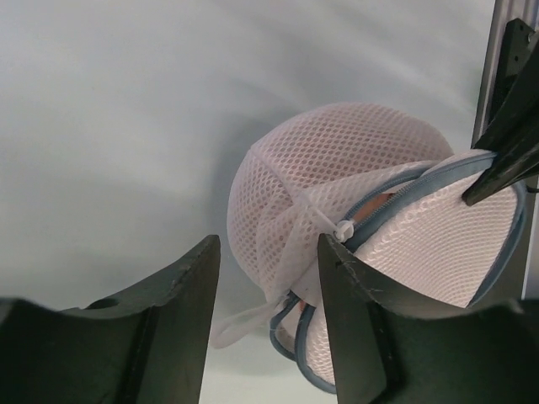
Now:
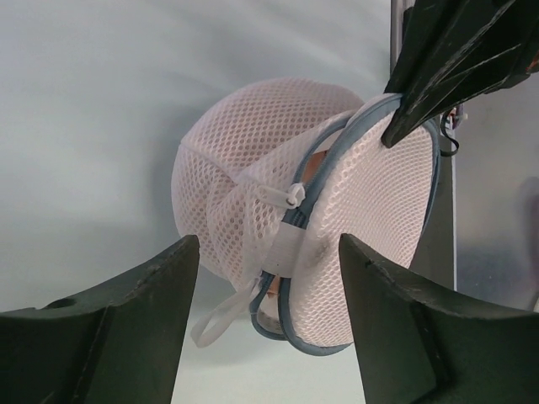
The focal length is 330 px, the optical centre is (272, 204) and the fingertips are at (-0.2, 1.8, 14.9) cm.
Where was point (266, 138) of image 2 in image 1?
[336, 164]
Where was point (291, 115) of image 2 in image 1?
[368, 146]
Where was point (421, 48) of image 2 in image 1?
[528, 108]
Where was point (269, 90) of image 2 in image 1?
[351, 114]
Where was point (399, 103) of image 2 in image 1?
[491, 164]
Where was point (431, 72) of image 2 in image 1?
[537, 138]
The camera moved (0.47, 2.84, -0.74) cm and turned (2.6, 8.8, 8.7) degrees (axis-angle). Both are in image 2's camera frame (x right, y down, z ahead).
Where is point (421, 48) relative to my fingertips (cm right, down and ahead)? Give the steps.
Same point in image 1: (528, 108)
Lens distortion: small
With the camera's turn undone = (528, 108) rotated by (-2.6, -8.8, -8.7) degrees = (439, 102)
Parallax in y = 102 - 48 = 54 px
Pixels from centre = 102 - 204 = -102 px
Depth = (focal length * move down - pixels from centre * move ahead) / parallax = (330 * 2.84 - (-102) * (-0.74)) / 54 = (937.2 - 75.48) / 54 = 861.72 / 54 = 16.0 cm
Right of the camera ~ 7.3 cm
Down from the camera ~ -7.7 cm
From the fingertips = (right, down, depth) - fingertips = (7.3, -7.7, 16.0) - (-0.2, 1.8, 14.9) = (7.5, -9.5, 1.1) cm
Between the fingers? no
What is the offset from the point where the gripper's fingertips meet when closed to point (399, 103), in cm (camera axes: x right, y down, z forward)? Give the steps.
Same point in image 1: (491, 164)
Lens distortion: small
With the camera's turn undone = (491, 164) rotated by (-2.6, -8.8, -8.7) degrees = (417, 156)
Parallax in y = 156 - 103 = 53 px
Pixels from centre = 156 - 204 = -48 px
Depth = (focal length * move down - pixels from centre * move ahead) / parallax = (330 * 2.84 - (-48) * (-0.74)) / 53 = (937.2 - 35.52) / 53 = 901.68 / 53 = 17.0 cm
Right of the camera = (x - centre x) * depth / focal length = (399 - 272) * 17.0 / 330 = 6.5 cm
Down from the camera = (y - centre y) * depth / focal length = (103 - 204) * 17.0 / 330 = -5.2 cm
From the fingertips = (right, down, depth) - fingertips = (6.5, -5.2, 17.0) - (-0.2, 1.8, 14.9) = (6.7, -7.0, 2.1) cm
Between the fingers? no
